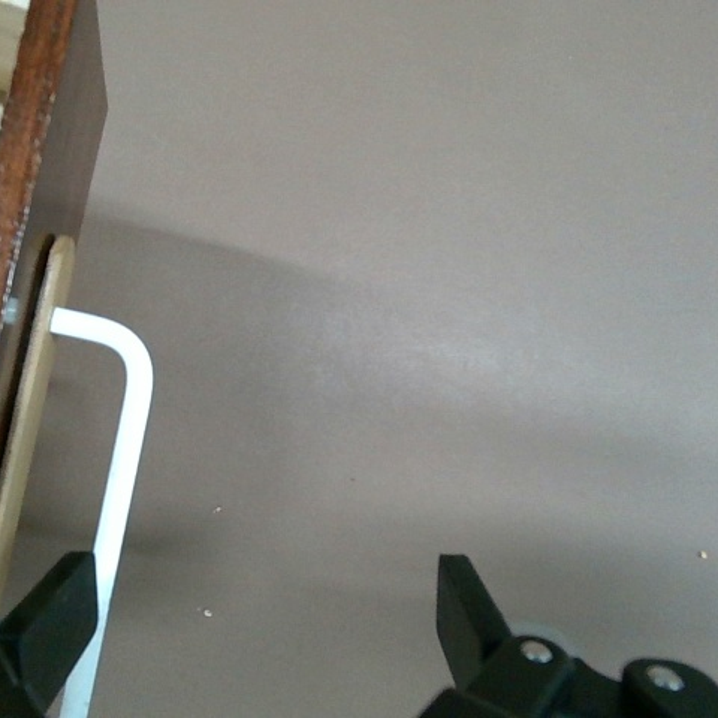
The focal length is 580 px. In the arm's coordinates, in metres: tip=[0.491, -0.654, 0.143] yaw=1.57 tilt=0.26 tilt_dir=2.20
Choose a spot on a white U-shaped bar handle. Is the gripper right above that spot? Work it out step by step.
White U-shaped bar handle: pixel (121, 450)
Spot straight below the gripper: (226, 500)
Offset right in the picture ≈ -0.038 m
Offset up in the picture ≈ 0.040 m
Picture right, in the arm's axes = (cos(yaw), sin(yaw)) = (cos(1.57), sin(1.57)) = (0.001, 1.000)
Picture up, in the arm's axes = (-sin(yaw), cos(yaw)) = (-1.000, 0.001)
Move = offset right × picture right + offset up × picture up = -0.038 × (0.001, 1.000) + 0.040 × (-1.000, 0.001) = (-0.040, -0.038) m
New position = tip + move = (0.491, -0.654) + (-0.040, -0.038) = (0.451, -0.692) m
Length of the move = √((-0.040)² + (-0.038)²) = 0.055 m
Lined up (within 0.02 m)? 0.055 ≥ 0.02, so no
